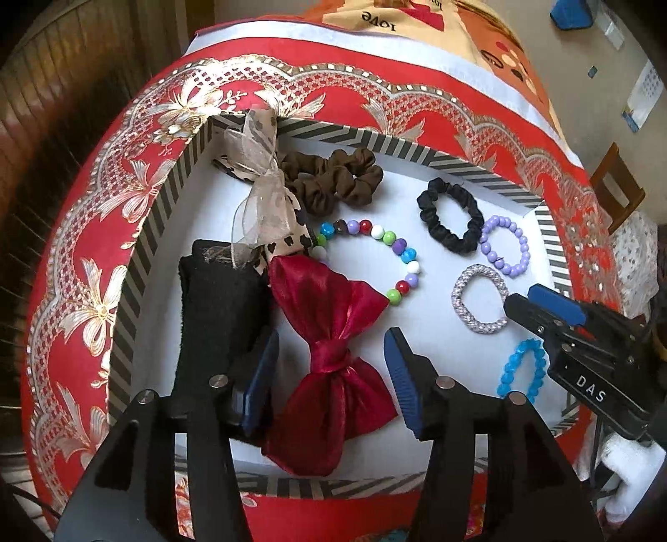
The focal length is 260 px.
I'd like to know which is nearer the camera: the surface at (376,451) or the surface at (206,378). the surface at (206,378)
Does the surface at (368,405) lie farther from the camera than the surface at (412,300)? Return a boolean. false
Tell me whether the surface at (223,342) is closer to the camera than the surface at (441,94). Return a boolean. true
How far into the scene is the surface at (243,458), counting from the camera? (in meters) 0.111m
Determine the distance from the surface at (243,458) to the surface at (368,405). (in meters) 0.077m
